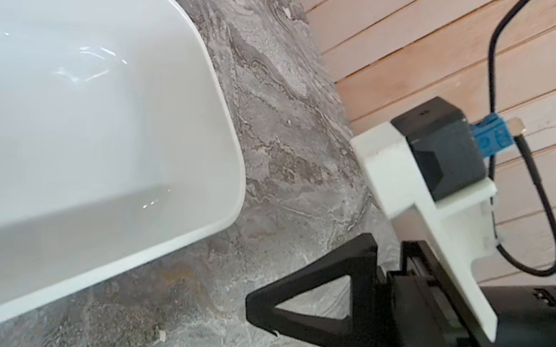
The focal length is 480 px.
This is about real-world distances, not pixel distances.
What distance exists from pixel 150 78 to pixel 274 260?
18.6cm

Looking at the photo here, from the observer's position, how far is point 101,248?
291mm

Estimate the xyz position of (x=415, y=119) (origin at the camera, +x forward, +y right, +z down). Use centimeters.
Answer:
(20.2, 5.7, -2.1)

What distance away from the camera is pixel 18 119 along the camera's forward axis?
0.886 feet

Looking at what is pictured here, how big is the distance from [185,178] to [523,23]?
20.57 inches

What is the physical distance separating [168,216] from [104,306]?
0.070m

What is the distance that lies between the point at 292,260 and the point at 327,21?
0.415 meters

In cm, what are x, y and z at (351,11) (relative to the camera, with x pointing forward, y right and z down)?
(72.4, 11.2, -23.3)

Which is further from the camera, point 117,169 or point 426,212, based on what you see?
point 117,169

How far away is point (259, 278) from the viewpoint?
413 mm

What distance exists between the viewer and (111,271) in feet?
0.715

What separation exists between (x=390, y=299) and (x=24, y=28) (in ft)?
0.844

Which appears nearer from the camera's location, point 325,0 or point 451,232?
point 451,232

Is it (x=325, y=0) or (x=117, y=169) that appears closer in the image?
(x=117, y=169)

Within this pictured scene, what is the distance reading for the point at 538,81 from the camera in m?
0.645

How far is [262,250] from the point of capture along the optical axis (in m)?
0.428

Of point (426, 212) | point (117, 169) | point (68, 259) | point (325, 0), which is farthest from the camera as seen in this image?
point (325, 0)

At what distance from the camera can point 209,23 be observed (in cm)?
47.6

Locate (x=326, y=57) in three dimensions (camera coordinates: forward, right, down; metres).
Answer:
(0.749, 0.075, -0.171)

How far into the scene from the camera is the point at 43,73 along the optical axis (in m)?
0.292

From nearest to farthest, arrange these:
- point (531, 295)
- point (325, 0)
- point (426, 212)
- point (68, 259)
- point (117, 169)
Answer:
point (426, 212), point (531, 295), point (68, 259), point (117, 169), point (325, 0)

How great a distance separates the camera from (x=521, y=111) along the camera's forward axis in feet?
2.168

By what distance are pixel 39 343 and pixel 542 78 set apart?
644 mm
